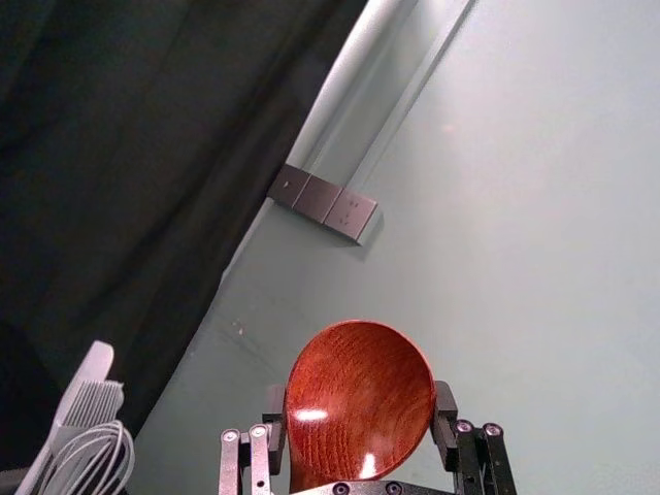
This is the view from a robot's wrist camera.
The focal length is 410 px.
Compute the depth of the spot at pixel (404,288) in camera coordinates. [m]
0.755 meters

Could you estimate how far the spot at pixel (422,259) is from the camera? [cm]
75.6 centimeters

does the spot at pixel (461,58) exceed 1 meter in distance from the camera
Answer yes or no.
No

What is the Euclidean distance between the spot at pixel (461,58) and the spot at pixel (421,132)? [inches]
6.9 inches

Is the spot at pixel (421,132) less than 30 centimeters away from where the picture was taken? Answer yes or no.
No

